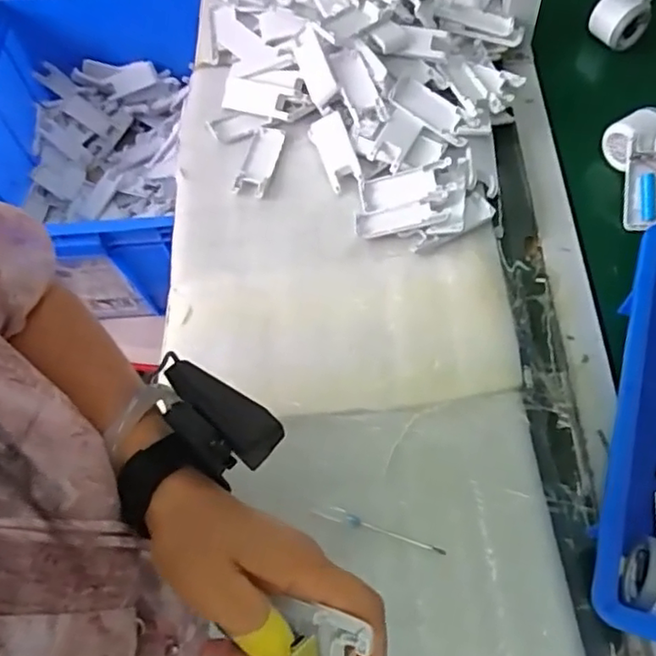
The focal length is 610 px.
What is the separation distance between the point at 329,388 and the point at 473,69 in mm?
429

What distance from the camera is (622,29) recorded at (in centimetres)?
77.0

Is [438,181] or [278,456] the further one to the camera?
[438,181]

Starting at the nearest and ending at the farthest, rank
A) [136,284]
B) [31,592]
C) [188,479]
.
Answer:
[31,592] → [188,479] → [136,284]

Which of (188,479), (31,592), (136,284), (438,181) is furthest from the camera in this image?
(136,284)

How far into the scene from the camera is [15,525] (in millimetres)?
249

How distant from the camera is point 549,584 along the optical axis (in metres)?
0.498

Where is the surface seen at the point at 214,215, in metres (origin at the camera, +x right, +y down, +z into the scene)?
(-0.131, -0.129, 0.705)

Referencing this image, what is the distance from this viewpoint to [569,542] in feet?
1.690

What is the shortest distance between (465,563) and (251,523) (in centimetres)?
27.0

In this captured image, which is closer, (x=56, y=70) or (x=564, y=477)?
(x=564, y=477)

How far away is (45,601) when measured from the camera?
26.5 cm

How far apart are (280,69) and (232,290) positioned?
29.7 centimetres

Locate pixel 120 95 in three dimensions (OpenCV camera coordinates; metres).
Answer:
(-0.366, -0.411, 1.086)

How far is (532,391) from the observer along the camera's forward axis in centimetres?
57.6

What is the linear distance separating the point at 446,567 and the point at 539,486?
4.32 inches

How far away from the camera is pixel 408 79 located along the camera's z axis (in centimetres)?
71.6

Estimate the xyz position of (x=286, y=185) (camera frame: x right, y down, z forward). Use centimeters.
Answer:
(-4.8, -16.8, 71.8)

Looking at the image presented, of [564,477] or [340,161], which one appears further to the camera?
[340,161]

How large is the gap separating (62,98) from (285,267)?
679mm

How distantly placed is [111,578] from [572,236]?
56.0cm

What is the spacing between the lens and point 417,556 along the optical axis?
1.696ft

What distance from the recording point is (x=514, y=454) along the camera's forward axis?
54.8 cm
